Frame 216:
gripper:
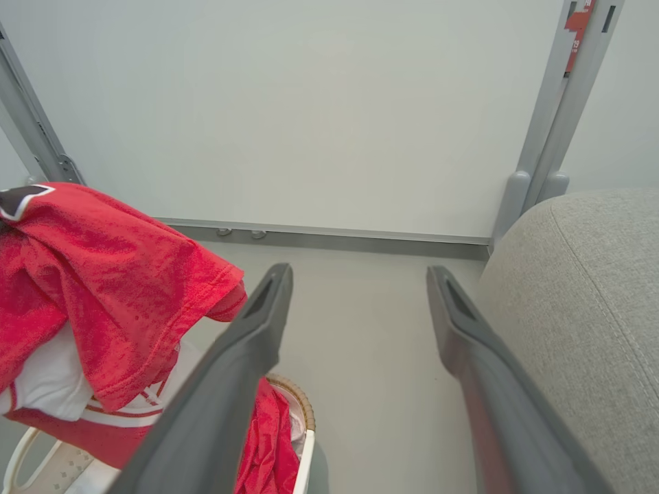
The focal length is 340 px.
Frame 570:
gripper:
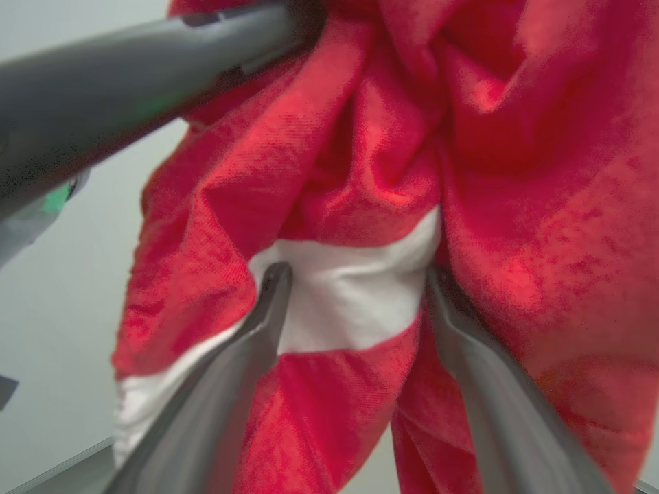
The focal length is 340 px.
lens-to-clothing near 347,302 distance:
9.7 centimeters
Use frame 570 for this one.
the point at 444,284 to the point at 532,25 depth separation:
3.1 centimeters
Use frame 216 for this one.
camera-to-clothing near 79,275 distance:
21.2 centimeters
